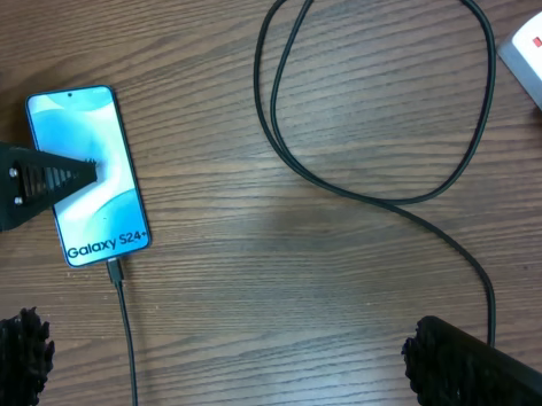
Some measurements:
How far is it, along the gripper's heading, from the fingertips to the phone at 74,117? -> About 274 millimetres.
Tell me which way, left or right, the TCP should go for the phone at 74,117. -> Left.
